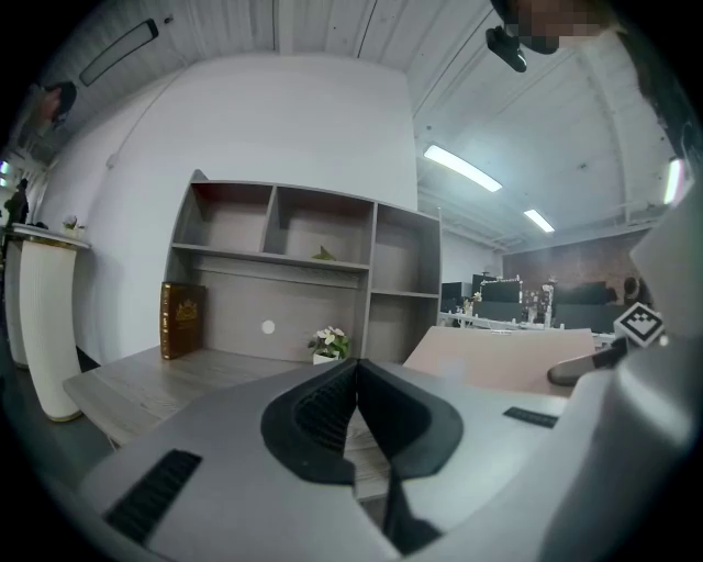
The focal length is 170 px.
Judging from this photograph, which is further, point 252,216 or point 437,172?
point 437,172

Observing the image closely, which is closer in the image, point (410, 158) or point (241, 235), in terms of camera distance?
point (241, 235)

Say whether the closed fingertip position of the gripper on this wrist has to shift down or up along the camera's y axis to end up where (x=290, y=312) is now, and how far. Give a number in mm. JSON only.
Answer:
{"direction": "down", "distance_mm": 55}

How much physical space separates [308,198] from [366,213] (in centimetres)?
20.4

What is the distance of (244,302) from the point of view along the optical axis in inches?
19.60

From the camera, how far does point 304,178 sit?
1.893ft

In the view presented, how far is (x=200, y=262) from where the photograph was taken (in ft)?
1.483

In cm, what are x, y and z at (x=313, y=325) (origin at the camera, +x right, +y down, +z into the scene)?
(-14.1, 15.6, 55.1)

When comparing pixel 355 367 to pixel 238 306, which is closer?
pixel 355 367

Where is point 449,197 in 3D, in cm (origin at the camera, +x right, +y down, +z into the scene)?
(177.2, -155.6, 266.2)

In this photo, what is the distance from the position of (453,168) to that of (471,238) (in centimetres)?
297.0

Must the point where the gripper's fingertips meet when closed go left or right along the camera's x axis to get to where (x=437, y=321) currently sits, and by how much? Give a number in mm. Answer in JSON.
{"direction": "right", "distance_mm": 269}

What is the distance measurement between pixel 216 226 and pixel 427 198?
10.352 ft

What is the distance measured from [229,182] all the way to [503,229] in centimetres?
511.3

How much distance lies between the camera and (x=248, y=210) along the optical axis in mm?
515

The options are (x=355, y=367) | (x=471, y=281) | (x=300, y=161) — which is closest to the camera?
(x=355, y=367)

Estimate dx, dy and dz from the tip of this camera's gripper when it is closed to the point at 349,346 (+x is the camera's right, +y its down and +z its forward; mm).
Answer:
(-24, 173, 434)

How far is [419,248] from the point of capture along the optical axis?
66.2 centimetres

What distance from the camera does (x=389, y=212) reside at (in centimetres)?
54.0

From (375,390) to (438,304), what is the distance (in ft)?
1.669

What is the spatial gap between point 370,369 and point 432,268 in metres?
0.552

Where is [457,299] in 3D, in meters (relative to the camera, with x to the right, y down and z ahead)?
(1.906, 0.350, 2.786)

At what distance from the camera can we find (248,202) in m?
0.503

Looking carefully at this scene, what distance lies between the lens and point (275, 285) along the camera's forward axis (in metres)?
0.526

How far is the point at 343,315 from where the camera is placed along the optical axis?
577 millimetres

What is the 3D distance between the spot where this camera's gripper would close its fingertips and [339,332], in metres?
0.407

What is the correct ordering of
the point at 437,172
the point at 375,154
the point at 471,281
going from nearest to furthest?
the point at 375,154
the point at 437,172
the point at 471,281
